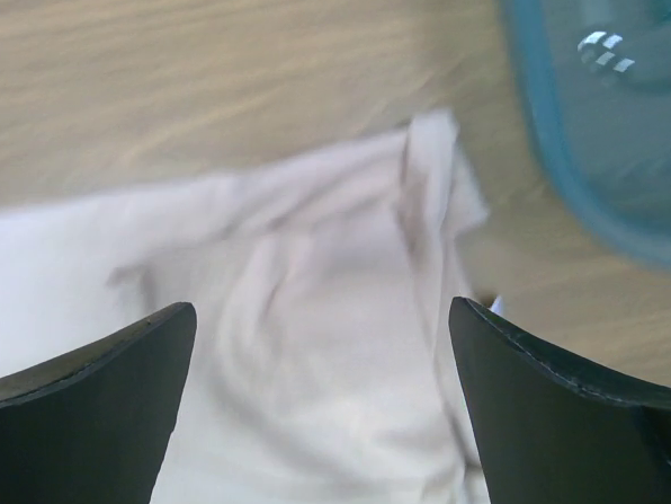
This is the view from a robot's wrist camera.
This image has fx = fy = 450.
Does the point at <56, 369> appear deeper in the image than the point at <8, 443>? Write 1 for yes and 0 for no.
1
If I'm looking through this camera, how far away is the point at <332, 165>? Report lengths in centimeters. Just the number.
26.2
Let me know the depth of the point at <257, 49>. Report lengths in centimeters. Just the number.
25.3
Is the gap between the camera and the point at <341, 7> smaller than 13 cm? Write 1 for yes and 0 for no.
0
What's the depth of the point at <647, 286> in this frame? Report lengths in centimeters. Just the number.
28.2
What's the depth to the point at <232, 20>? Report lengths in centimeters. Just the number.
25.1
